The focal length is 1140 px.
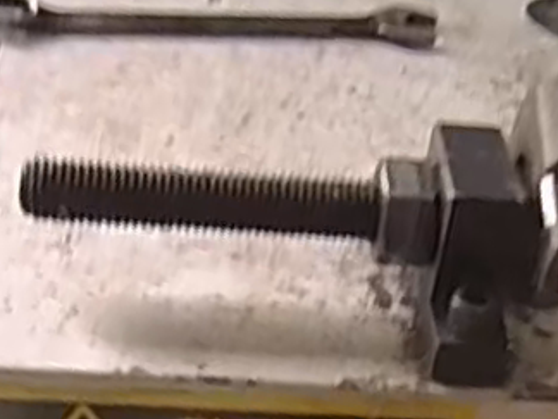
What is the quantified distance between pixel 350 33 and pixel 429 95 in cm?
6.4

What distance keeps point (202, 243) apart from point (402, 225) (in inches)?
3.51

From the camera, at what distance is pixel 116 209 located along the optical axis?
0.39 m

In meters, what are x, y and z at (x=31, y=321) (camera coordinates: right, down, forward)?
(-0.084, 0.038, 0.389)

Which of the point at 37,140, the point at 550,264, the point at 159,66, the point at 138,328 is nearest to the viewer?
the point at 550,264

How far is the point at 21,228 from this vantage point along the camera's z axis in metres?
0.43

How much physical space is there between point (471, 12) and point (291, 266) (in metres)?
0.26

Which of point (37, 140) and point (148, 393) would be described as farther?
point (37, 140)

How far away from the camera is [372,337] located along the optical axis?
39.5cm

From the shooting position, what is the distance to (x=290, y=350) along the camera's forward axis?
0.39 m

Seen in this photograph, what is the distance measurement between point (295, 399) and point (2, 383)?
96mm

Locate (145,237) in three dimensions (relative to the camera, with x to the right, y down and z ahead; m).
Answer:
(-0.051, 0.011, 0.435)

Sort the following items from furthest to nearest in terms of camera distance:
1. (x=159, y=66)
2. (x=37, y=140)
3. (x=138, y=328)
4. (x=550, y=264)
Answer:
(x=159, y=66), (x=37, y=140), (x=138, y=328), (x=550, y=264)

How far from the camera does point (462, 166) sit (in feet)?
1.23

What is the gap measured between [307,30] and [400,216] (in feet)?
0.73

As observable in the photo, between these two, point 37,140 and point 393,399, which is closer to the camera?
point 393,399

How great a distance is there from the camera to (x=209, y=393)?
37.2 centimetres

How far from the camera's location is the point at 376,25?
1.914ft

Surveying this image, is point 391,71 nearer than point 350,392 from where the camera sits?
No

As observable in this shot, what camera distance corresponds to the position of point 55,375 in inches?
14.53

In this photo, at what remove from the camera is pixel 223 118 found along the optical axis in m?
0.51

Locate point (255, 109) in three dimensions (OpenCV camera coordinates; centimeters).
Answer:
(-1.1, -4.6, 51.8)

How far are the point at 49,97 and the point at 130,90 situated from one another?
0.04 metres
